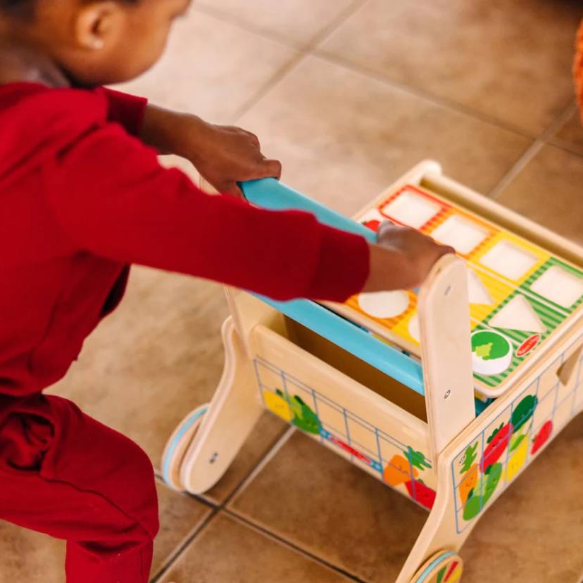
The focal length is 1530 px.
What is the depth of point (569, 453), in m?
1.520
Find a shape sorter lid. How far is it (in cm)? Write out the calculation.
Position in the image: (496, 290)
Opposite edges: (359, 220), (568, 327)
Size in pixels = sqrt((568 - 359)^2 + (327 - 220)^2) = 235 px
Real size: about 20.8 cm
Depth = focal length * real size / size in pixels = 1530 * 20.8 / 235 = 135.4 cm
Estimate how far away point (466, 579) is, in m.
1.433
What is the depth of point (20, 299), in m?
1.111
